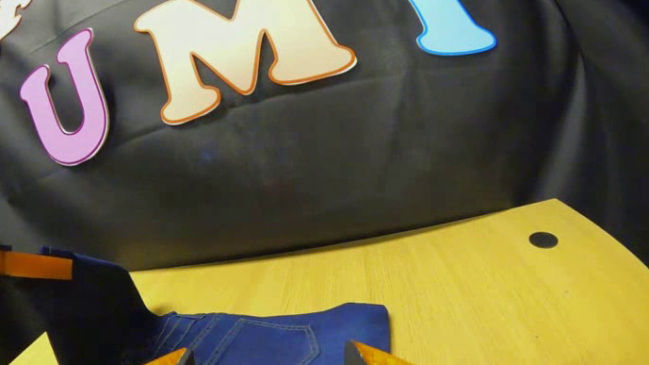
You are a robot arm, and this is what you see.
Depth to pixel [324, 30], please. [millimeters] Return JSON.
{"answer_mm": 467}
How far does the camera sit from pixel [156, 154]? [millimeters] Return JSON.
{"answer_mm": 508}
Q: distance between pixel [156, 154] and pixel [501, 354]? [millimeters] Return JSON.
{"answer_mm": 643}
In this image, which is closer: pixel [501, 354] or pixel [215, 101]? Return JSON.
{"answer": "pixel [501, 354]"}
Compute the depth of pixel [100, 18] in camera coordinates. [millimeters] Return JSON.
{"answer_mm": 426}
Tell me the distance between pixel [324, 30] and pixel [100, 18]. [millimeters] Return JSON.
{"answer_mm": 484}
